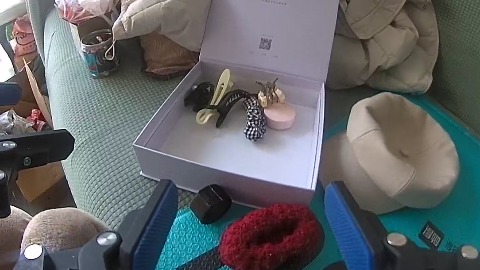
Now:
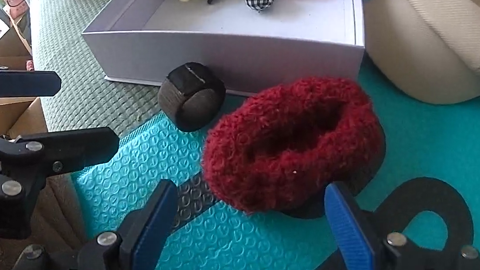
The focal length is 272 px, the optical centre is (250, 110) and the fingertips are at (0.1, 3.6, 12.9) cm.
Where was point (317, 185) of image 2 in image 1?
[281, 261]
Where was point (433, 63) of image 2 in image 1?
[365, 190]
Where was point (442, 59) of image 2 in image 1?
[370, 189]
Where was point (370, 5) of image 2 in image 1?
[329, 145]
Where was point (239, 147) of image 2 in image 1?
[243, 240]
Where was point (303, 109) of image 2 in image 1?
[277, 222]
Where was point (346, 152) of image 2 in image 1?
[296, 246]
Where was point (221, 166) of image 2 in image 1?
[233, 249]
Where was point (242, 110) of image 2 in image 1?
[245, 221]
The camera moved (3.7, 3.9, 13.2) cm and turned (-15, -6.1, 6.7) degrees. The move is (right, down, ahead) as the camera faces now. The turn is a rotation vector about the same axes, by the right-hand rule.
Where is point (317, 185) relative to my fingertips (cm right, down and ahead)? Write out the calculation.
Same point in image 1: (281, 261)
Lens distortion: too large to triangulate
Depth ~ 12.9 cm
Right of the camera ~ 3.4 cm
Down from the camera ~ 3.7 cm
From the fingertips = (right, down, depth) - fingertips = (3.4, 3.7, 12.9) - (0.1, 3.6, 12.9) = (3.3, 0.1, 0.0) cm
Is that point where the fingertips would close? maybe
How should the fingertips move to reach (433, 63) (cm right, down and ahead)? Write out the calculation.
Same point in image 1: (365, 190)
Lens distortion: too large to triangulate
Depth ~ 18.0 cm
Right of the camera ~ 14.7 cm
Down from the camera ~ -3.8 cm
From the fingertips = (right, down, depth) - fingertips = (14.7, -3.8, 18.0) - (0.1, 3.6, 12.9) = (14.6, -7.4, 5.1) cm
Is that point where the fingertips would close? no
